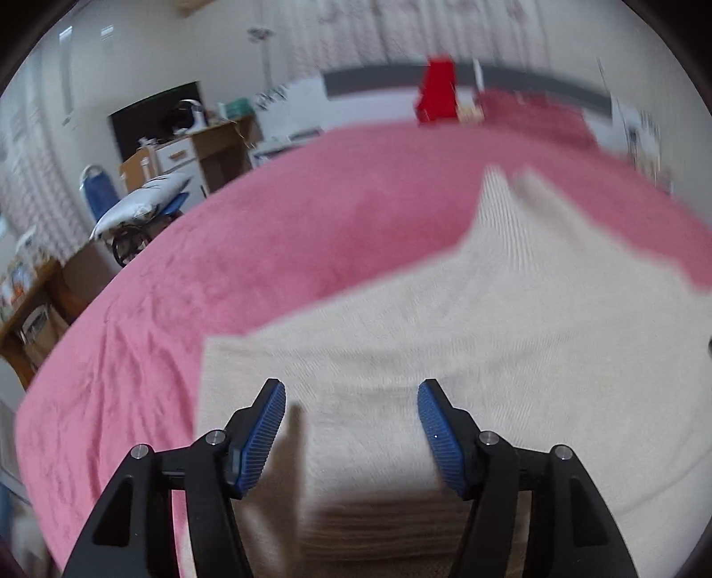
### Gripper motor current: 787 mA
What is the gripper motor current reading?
787 mA

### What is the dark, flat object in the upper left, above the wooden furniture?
It looks like a black screen, such as a television or monitor.

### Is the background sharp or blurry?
Blurry

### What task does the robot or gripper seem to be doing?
Probably handling or folding a garment

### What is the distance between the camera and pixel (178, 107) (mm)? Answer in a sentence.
Its depth is about 1211 mm.

